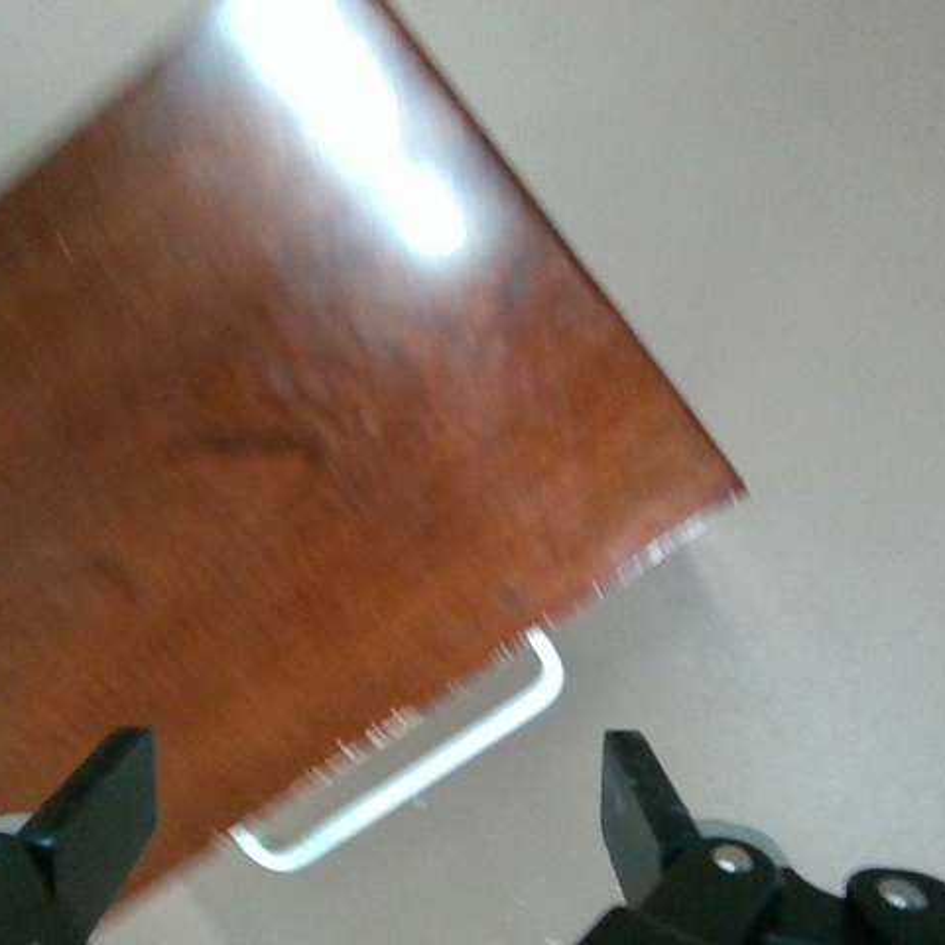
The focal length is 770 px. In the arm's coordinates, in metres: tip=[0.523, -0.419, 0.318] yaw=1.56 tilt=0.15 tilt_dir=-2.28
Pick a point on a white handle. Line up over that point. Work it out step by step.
White handle: pixel (343, 825)
Spot straight below the gripper: (432, 657)
Offset right in the picture ≈ -0.048 m
Offset up in the picture ≈ -0.089 m
Picture right, in the arm's axes = (cos(yaw), sin(yaw)) = (cos(1.56), sin(1.56)) = (0.011, 1.000)
Picture up, in the arm's axes = (-sin(yaw), cos(yaw)) = (-1.000, 0.011)
Move = offset right * picture right + offset up * picture up = -0.048 * (0.011, 1.000) + (-0.089) * (-1.000, 0.011) = (0.088, -0.049) m
New position = tip + move = (0.523, -0.419) + (0.088, -0.049) = (0.611, -0.468) m
Length of the move = sqrt(0.088^2 + (-0.049)^2) = 0.101 m
Lined up before moving (within 0.02 m)? 0.101 >= 0.02, so no
